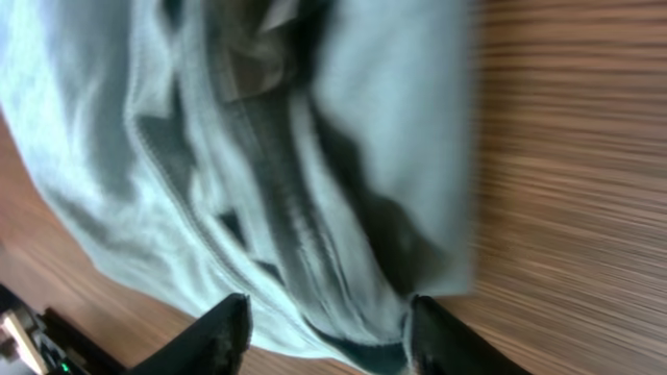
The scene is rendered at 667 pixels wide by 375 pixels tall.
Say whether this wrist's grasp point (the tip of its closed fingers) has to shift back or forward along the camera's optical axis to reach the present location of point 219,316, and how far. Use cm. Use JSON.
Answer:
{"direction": "back", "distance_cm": 2.0}

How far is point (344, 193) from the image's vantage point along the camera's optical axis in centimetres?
11.5

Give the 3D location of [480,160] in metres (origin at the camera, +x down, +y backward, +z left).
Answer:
(-0.007, -0.098, -0.044)

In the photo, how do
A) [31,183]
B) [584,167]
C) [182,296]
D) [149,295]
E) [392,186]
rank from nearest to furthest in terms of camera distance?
[584,167] < [392,186] < [182,296] < [149,295] < [31,183]

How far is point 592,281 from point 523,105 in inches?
2.14

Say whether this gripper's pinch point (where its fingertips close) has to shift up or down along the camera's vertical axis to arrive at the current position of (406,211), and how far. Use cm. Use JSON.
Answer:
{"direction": "up", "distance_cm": 2.7}

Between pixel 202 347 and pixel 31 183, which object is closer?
pixel 202 347

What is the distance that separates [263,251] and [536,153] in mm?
97

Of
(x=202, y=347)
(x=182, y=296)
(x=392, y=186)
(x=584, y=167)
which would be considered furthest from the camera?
(x=182, y=296)

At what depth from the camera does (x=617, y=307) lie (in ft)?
0.309

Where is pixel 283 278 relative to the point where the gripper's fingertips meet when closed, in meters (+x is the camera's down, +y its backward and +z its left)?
(0.000, -0.033, 0.017)

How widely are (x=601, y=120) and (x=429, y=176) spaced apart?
44 millimetres

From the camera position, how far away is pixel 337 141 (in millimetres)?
112

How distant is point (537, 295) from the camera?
0.344ft

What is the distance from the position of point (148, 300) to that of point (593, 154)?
1.025ft

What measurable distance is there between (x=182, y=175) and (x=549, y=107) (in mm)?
137

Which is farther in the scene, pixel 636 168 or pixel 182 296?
pixel 182 296

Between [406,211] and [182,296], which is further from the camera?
[182,296]

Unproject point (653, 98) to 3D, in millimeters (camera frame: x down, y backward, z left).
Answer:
(-20, -74, -72)

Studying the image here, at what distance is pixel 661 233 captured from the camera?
8.3 cm

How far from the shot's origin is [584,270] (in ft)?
0.312

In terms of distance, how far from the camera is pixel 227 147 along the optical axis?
0.121 m

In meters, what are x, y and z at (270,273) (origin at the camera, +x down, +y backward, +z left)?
(0.034, -0.132, 0.023)

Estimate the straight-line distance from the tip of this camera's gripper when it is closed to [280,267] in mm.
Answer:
37

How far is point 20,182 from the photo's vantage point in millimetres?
341

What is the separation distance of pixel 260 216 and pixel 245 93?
44mm

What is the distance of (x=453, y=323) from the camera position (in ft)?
0.239
